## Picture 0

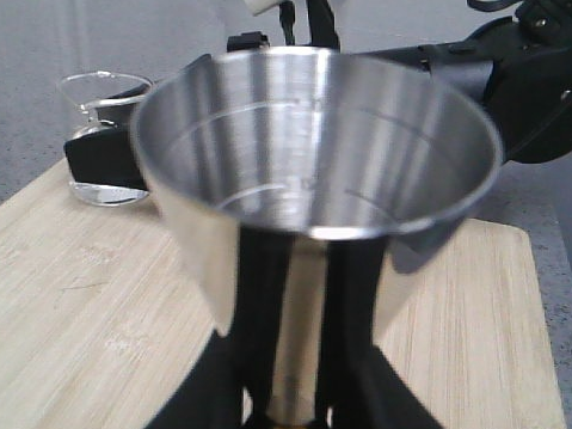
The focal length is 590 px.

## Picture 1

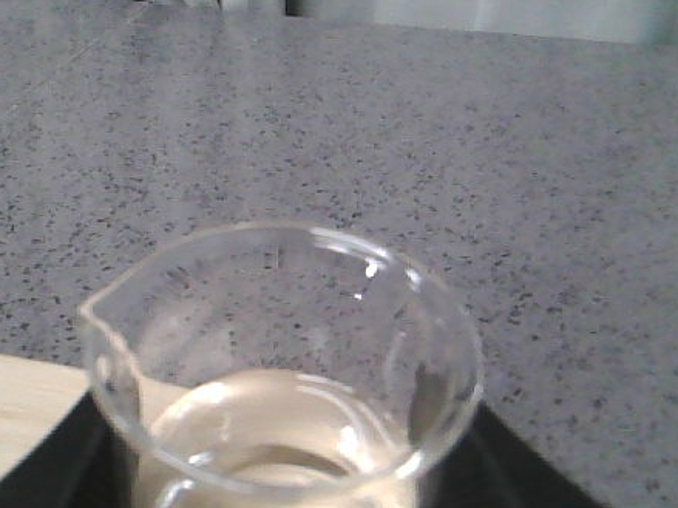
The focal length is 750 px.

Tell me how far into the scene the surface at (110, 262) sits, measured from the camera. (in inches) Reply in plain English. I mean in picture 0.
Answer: The camera is 11.1 inches from the surface at (110, 262).
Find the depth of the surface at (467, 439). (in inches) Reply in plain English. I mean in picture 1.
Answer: About 3.7 inches from the camera.
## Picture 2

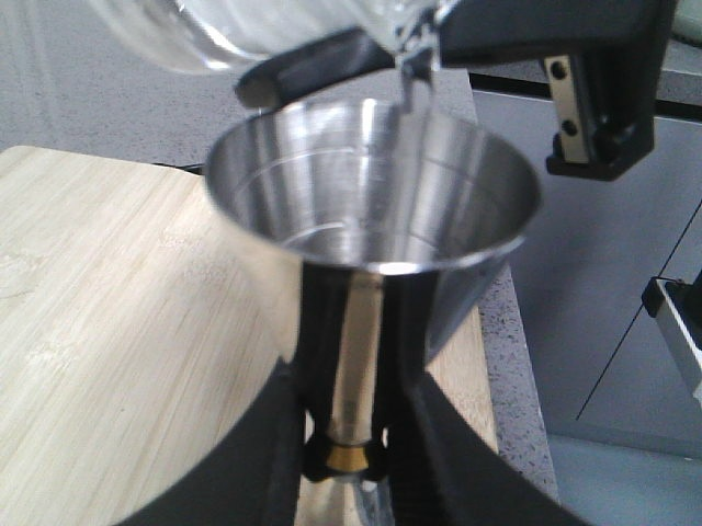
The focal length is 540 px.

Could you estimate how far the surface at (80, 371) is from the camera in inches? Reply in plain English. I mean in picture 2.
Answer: I'd estimate 8.0 inches.
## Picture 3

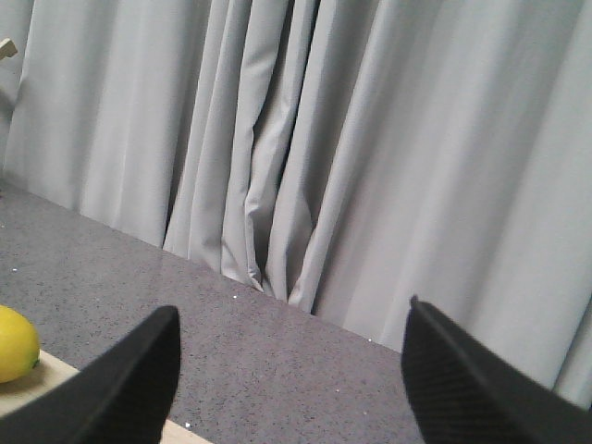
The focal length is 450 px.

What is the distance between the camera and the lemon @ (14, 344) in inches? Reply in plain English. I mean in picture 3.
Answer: It's about 15.2 inches away.
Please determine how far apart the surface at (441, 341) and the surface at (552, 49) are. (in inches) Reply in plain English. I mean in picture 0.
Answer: That's roughly 5.6 inches.
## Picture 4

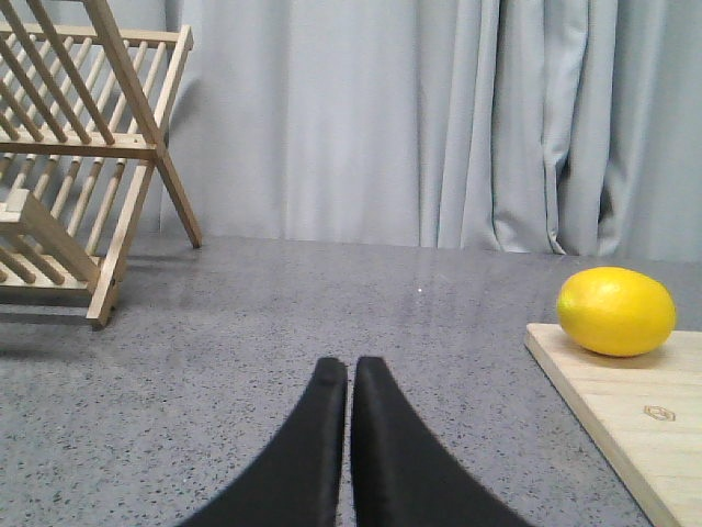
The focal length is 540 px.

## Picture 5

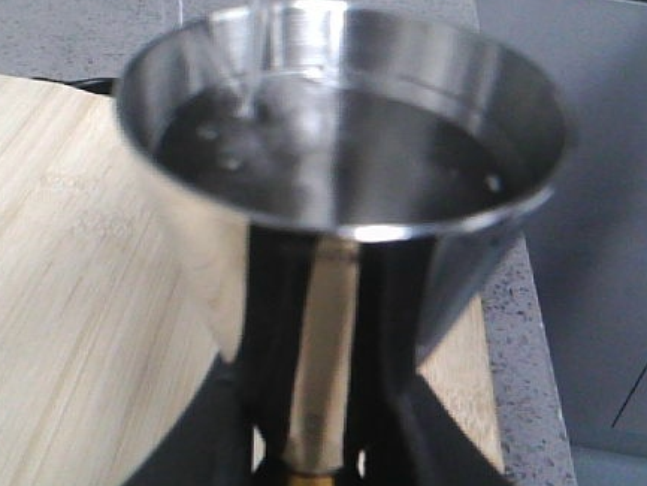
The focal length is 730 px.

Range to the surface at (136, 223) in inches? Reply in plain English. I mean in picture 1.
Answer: 10.1 inches or so.
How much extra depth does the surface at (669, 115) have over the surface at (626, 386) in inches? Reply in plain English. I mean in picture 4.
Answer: By about 16.1 inches.
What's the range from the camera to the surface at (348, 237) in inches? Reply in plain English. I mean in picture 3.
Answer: About 27.7 inches.
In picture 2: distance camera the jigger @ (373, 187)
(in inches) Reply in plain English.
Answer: Depth: 4.6 inches.
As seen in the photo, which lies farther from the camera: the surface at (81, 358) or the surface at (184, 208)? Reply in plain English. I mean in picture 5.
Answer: The more distant is the surface at (81, 358).
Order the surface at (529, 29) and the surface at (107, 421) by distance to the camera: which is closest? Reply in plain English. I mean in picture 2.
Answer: The surface at (529, 29), it seems.
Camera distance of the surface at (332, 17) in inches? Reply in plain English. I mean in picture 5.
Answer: About 4.2 inches.
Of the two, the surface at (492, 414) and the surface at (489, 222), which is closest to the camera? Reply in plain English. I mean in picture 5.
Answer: The surface at (489, 222).
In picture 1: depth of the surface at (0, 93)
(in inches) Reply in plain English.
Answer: 13.5 inches, roughly.
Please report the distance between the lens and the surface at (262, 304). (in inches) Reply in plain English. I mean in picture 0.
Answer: About 3.1 inches from the camera.
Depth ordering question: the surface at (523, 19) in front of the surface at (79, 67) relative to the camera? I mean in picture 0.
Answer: yep
